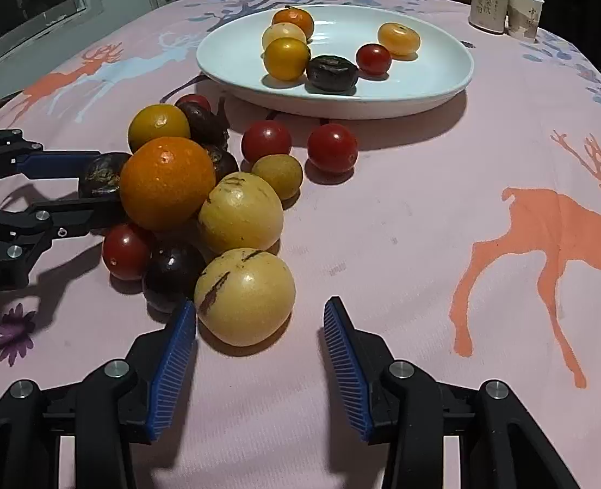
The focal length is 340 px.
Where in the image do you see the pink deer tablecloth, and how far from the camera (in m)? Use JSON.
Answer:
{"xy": [503, 176], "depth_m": 0.195}

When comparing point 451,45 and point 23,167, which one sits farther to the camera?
point 451,45

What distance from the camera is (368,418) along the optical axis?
7.2 centimetres

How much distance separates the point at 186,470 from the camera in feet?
0.328

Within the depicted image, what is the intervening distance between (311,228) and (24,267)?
0.140 metres

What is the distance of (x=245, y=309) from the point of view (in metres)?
0.119

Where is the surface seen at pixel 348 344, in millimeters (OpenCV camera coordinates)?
(15, 30, 98)

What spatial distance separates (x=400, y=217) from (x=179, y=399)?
14.0 centimetres

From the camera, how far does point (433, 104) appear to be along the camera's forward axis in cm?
20.9

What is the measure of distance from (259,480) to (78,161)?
0.200 metres

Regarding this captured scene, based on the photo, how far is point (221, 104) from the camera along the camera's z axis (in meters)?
0.255

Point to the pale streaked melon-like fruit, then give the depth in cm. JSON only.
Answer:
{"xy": [245, 295], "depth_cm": 11.9}

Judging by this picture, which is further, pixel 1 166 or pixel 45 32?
pixel 45 32

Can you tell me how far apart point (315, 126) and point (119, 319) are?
179 mm

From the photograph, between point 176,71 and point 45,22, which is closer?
point 176,71

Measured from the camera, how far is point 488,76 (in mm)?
294

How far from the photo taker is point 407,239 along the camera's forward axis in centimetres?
16.8

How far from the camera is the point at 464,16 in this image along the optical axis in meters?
0.447

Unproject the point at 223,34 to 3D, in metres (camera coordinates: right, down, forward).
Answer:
(-0.076, -0.221, 0.297)
